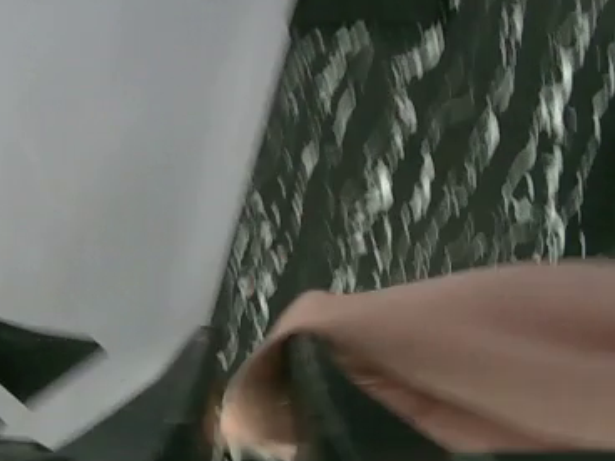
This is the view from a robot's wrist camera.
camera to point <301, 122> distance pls Looks like 808 millimeters.
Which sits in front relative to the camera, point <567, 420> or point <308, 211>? I'd say point <567, 420>.
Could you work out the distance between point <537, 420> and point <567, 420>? Around 7 millimeters.
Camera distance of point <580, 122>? Looks like 543 millimeters.
